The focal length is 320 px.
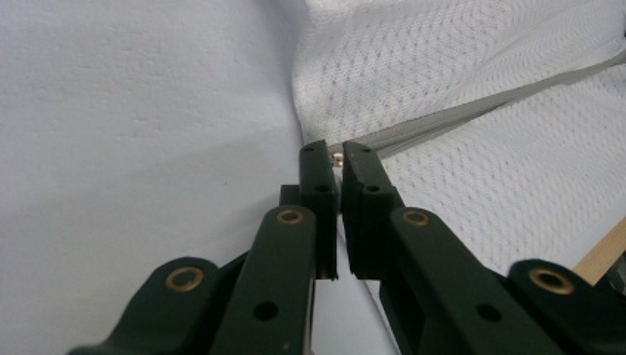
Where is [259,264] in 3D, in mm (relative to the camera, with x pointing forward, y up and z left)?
(61, -17, 10)

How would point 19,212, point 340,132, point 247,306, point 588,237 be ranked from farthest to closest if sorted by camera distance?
1. point 588,237
2. point 340,132
3. point 19,212
4. point 247,306

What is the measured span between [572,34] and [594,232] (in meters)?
0.166

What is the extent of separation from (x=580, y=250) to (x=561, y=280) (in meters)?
0.191

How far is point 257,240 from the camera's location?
6.8cm

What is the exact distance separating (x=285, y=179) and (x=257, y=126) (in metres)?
0.024

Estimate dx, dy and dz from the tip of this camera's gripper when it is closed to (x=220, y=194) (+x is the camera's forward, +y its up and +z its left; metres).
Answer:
(0.003, -0.004, 0.043)

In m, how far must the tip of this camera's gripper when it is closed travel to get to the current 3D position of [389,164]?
0.047

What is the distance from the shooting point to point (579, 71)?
25.5 cm

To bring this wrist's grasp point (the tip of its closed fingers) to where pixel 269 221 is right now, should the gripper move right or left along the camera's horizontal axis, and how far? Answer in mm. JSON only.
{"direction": "left", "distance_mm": 20}

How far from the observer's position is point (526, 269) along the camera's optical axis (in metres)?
0.062

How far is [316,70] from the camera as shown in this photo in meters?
0.147

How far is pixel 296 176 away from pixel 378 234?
2.11 inches

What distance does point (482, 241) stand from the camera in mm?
166

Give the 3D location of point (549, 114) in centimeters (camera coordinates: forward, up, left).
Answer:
(22.3, 4.4, -16.6)

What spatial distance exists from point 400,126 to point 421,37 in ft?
0.197

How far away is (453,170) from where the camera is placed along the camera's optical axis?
168mm

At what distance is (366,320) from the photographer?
0.133 metres

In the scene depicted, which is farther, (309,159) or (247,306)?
(309,159)

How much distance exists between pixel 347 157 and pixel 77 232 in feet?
0.274

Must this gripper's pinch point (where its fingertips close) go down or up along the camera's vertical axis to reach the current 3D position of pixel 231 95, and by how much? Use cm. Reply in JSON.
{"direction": "up", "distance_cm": 3.4}

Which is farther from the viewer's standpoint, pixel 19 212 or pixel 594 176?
pixel 594 176

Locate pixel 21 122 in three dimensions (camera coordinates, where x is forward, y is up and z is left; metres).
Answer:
(0.095, 0.017, 0.087)

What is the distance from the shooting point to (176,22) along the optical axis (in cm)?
12.4

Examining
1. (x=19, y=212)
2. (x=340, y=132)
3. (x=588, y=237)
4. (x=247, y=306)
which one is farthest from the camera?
(x=588, y=237)

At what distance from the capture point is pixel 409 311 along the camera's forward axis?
68 millimetres

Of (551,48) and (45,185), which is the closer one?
(45,185)
